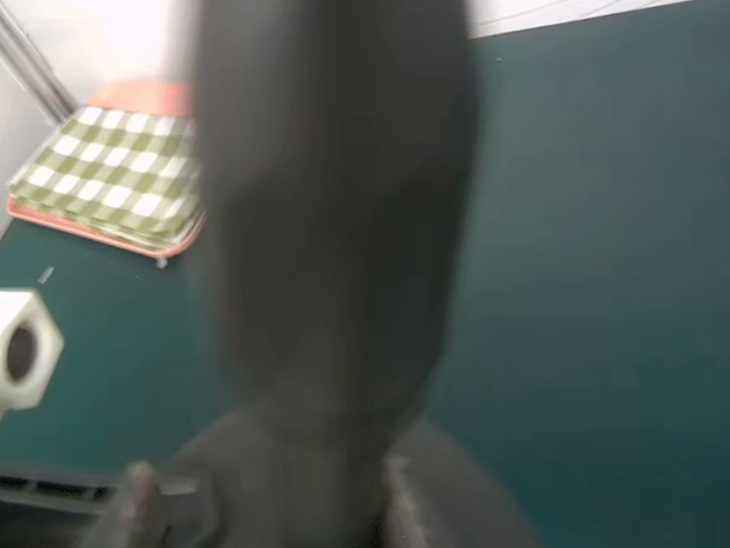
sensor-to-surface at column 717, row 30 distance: 50.6 cm
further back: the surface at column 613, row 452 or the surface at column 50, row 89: The surface at column 50, row 89
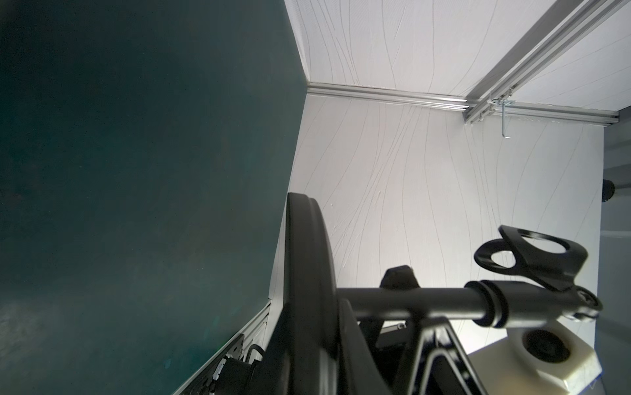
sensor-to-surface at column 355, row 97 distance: 80.5 cm
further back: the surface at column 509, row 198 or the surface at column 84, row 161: The surface at column 509, row 198
